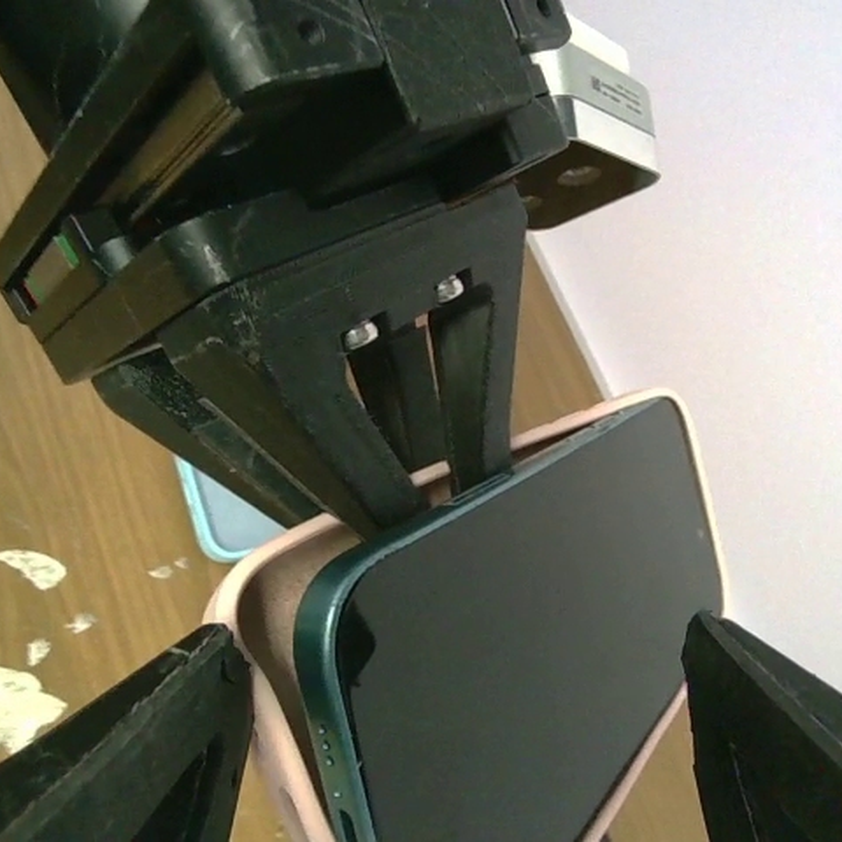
Please say distance from gripper finger tip until the pink phone case at pixel (260, 592).
About 3.3 centimeters

can u tell if the light blue case at pixel (228, 525) is left or right of gripper
Left

how much further forward from the gripper tips to the light blue case at pixel (228, 525)
About 21.8 centimeters

